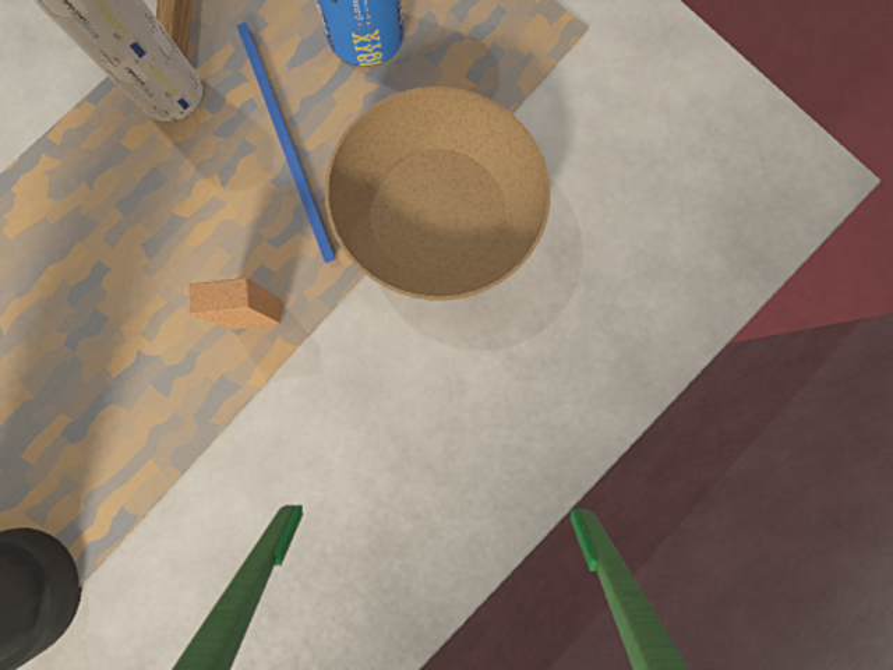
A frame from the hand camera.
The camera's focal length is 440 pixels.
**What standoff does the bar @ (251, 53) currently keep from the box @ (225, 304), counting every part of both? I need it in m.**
0.046 m

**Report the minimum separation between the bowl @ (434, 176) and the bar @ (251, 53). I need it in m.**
0.024 m

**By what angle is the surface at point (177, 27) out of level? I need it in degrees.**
88 deg

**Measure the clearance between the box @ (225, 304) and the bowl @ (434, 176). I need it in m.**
0.062 m

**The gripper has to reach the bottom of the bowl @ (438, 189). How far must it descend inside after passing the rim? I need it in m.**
0.038 m

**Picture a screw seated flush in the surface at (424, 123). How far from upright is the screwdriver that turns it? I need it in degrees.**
52 deg

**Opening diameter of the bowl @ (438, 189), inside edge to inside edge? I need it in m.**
0.155 m

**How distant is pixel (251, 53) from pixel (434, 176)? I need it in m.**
0.185 m

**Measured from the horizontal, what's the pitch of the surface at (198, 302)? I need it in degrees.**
0 deg

